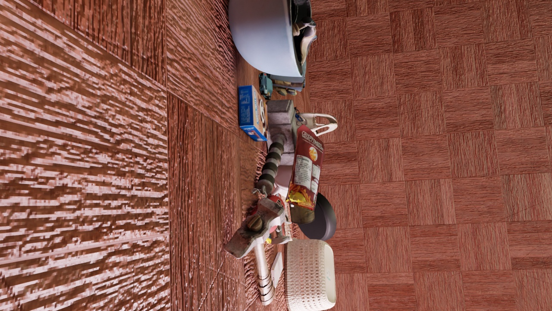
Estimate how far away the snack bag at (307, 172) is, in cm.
105.3
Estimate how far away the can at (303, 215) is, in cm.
146.4
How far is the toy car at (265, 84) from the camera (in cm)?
109.5
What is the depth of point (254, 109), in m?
0.854
